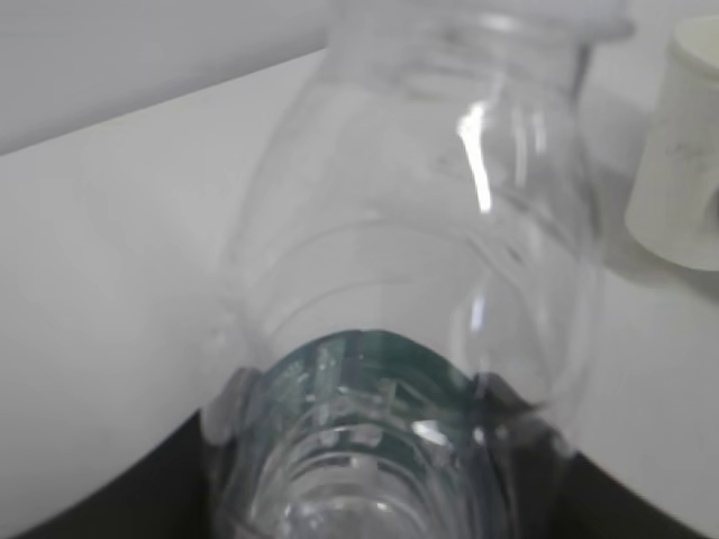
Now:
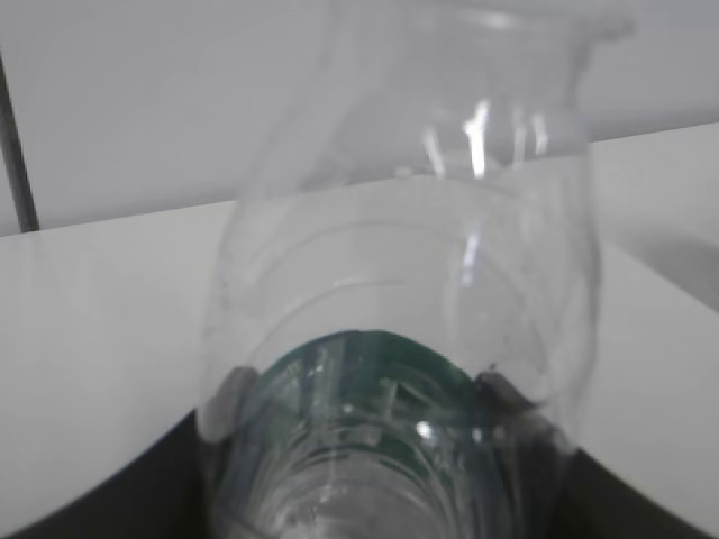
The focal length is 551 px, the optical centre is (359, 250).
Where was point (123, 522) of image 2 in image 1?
on the gripper
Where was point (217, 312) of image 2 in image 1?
[139, 248]
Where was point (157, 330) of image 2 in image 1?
[86, 274]
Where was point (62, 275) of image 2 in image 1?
out of view
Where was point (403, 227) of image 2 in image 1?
[312, 130]
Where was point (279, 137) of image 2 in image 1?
[173, 49]
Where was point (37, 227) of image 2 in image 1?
out of view
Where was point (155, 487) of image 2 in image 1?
on the gripper
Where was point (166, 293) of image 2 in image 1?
[88, 235]
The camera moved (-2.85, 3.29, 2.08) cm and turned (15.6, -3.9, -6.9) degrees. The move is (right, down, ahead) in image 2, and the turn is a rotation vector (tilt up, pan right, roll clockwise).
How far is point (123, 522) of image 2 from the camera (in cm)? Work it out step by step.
Same point in image 1: it moves with the camera, so can't triangulate
Depth by eye: about 6.6 cm
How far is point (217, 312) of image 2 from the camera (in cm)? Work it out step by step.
Same point in image 1: (139, 248)
Lens distortion: small
Without the rotation = (139, 248) rotated by (-15.6, 3.9, 6.9) degrees = (168, 375)
Shift in y = 375 - 312 = 63 px
Pixels from centre = 375 - 250 = 125 px
Depth = (focal length * move down - pixels from centre * move ahead) / shift = (551 * 3.29 - 125 * 2.08) / 63 = (1812.79 - 260) / 63 = 1552.79 / 63 = 24.6 cm
